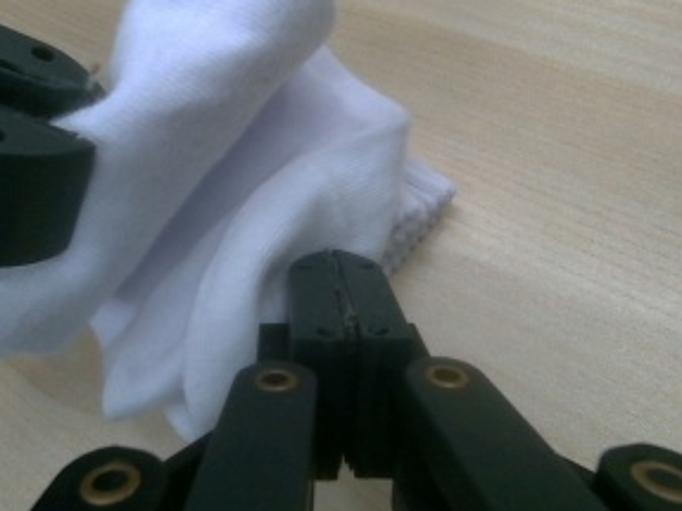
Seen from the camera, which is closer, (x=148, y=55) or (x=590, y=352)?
(x=148, y=55)

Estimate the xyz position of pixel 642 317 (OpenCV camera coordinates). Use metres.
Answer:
(0.064, 0.013, 0.119)

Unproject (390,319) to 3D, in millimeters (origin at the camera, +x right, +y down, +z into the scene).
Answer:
(7, 9, 77)

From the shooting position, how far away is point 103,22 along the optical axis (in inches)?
6.63

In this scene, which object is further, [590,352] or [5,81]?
[590,352]

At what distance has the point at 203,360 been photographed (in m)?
0.09

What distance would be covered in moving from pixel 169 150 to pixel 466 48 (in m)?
0.10

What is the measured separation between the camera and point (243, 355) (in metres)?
0.09

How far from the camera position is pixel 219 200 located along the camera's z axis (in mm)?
99

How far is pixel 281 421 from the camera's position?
0.06 m

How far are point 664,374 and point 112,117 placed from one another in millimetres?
118

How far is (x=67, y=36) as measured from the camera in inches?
6.68

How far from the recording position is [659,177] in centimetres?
12.6

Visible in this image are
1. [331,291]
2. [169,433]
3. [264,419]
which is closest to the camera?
[264,419]

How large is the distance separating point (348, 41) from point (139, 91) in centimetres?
9.5

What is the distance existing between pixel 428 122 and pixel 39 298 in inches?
4.05

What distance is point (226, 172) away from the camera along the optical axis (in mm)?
99

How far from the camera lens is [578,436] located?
11.5cm

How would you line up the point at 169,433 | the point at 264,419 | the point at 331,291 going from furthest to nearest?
the point at 169,433, the point at 331,291, the point at 264,419

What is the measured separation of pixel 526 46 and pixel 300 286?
9.6cm

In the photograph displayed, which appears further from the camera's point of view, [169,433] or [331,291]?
[169,433]

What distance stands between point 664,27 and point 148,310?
5.41 inches

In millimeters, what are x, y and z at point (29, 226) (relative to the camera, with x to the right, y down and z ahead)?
(-40, -4, 62)
